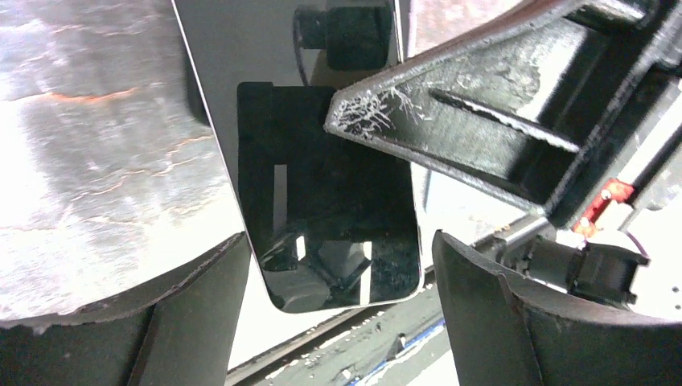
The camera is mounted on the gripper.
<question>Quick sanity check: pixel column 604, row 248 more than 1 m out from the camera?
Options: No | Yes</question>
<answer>No</answer>
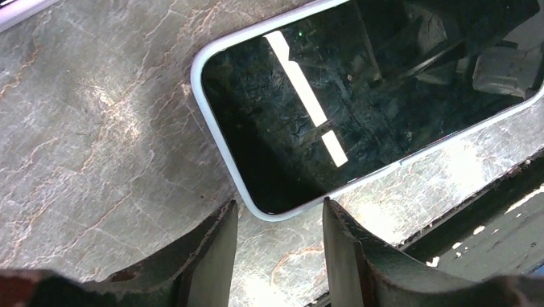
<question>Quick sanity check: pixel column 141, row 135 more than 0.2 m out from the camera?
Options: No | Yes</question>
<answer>No</answer>
